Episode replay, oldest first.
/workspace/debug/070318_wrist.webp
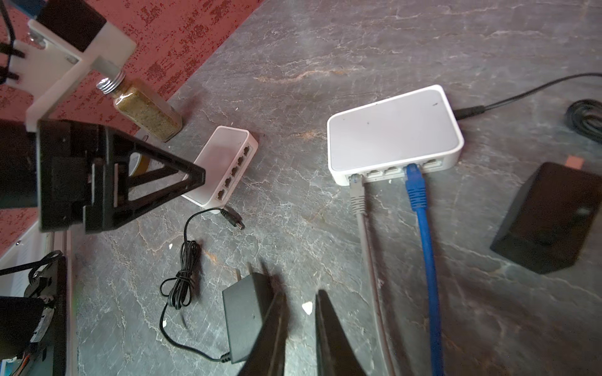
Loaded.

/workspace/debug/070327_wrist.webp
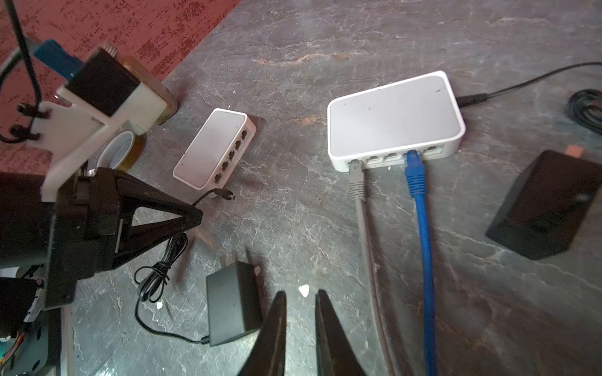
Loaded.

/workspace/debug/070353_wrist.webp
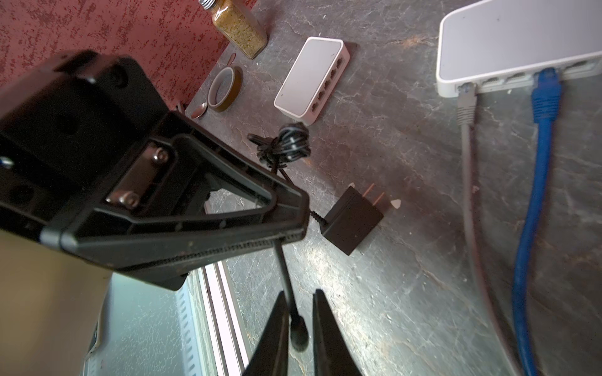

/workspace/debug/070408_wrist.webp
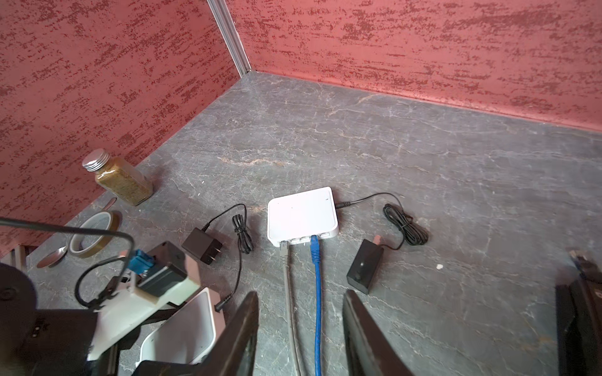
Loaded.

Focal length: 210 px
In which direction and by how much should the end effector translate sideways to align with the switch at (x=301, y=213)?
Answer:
To line the gripper up with the switch at (x=301, y=213), it needs to move 1.0 centimeters to the right.
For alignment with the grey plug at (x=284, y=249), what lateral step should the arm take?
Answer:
The left-right offset of the grey plug at (x=284, y=249) with respect to the end effector is 1.5 centimeters to the left.
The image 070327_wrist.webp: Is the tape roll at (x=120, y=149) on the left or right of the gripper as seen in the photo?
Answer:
For alignment with the tape roll at (x=120, y=149), the direction of travel is left.
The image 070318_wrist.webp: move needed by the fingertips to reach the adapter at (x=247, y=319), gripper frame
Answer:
In the tool frame, the adapter at (x=247, y=319) is offset from the fingertips by 3.6 centimeters to the left, 7.2 centimeters down and 3.9 centimeters forward.
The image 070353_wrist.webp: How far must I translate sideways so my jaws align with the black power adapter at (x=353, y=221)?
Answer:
The sideways correction needed to align the end effector with the black power adapter at (x=353, y=221) is 5.2 centimeters to the right.
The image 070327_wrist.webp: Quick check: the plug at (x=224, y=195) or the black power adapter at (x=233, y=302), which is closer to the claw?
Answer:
Looking at the plug at (x=224, y=195) and the black power adapter at (x=233, y=302), the one closer to the robot's fingers is the black power adapter.
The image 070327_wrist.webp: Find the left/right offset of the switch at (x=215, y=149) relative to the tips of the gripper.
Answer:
Measured sideways from the fingers, the position of the switch at (x=215, y=149) is 9.6 centimeters to the left.
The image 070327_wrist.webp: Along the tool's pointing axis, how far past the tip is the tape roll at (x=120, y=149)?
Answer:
Counting only the direction the gripper points, the tape roll at (x=120, y=149) is ahead of the jaw tips by 29.6 centimeters.
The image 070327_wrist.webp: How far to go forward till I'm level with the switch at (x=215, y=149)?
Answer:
The switch at (x=215, y=149) lies ahead of the gripper tips, along the gripper axis, by 18.3 centimeters.
